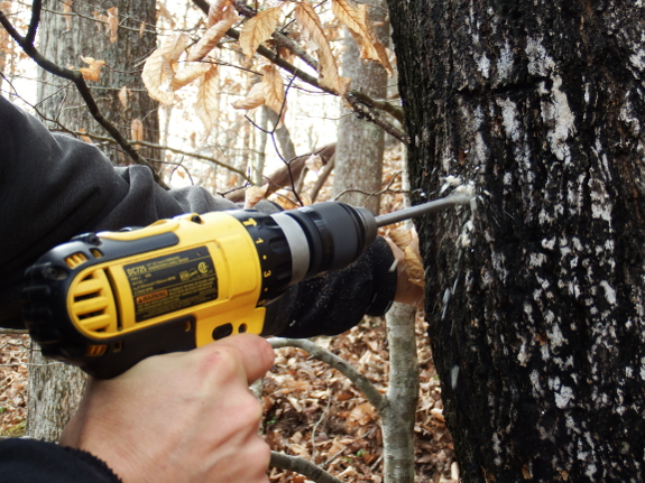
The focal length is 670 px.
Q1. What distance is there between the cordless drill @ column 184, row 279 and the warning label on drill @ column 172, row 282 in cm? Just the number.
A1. 0.9

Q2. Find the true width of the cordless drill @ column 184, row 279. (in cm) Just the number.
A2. 9.0

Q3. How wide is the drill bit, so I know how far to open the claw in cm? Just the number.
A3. 0.8

